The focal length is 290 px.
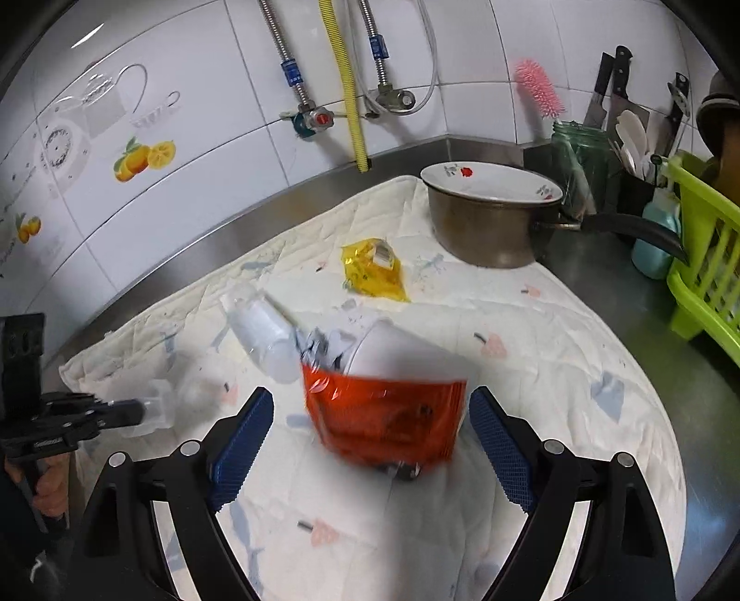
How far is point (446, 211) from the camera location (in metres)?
0.311

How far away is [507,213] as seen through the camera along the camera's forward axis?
0.257m

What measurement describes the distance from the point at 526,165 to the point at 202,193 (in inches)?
18.85

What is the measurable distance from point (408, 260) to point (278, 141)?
258 mm

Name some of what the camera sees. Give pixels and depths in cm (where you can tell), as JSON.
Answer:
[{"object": "pot", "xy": [490, 222], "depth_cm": 27.4}, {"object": "green rack", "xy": [707, 268]}, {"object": "paper cup", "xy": [397, 347], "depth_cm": 19.1}, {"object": "steel counter", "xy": [615, 296]}]

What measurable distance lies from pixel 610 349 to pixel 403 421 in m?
0.219

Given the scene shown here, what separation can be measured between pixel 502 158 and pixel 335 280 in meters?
0.334

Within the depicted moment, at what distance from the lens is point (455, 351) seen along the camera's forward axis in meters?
0.251

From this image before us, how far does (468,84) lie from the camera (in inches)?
13.27

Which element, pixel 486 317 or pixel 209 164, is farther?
pixel 209 164

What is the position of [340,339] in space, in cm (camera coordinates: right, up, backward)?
(-2.5, -2.2, -24.7)

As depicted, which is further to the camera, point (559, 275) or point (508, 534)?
point (559, 275)

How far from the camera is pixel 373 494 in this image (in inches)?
6.97

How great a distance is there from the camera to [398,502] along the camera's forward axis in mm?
169

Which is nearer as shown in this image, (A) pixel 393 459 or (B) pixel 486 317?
(A) pixel 393 459

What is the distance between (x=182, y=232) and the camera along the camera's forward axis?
1.121ft

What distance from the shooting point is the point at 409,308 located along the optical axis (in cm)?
30.5

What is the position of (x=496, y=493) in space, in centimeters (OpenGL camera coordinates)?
(8.8, -12.4, -15.4)
